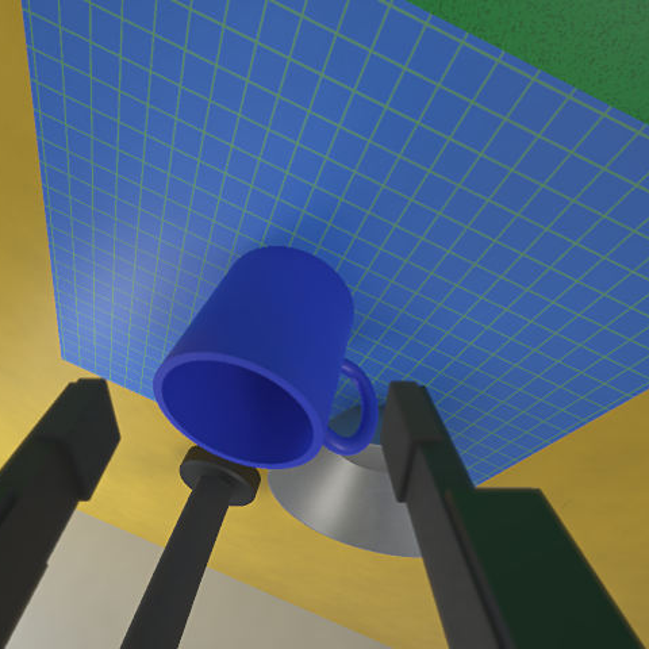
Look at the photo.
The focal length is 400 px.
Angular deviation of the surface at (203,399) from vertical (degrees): 0 deg
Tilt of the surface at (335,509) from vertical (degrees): 32 deg
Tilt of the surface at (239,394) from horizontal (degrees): 90 deg
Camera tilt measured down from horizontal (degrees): 48 deg
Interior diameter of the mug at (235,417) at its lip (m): 0.080 m
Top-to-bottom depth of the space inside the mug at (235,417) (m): 0.092 m
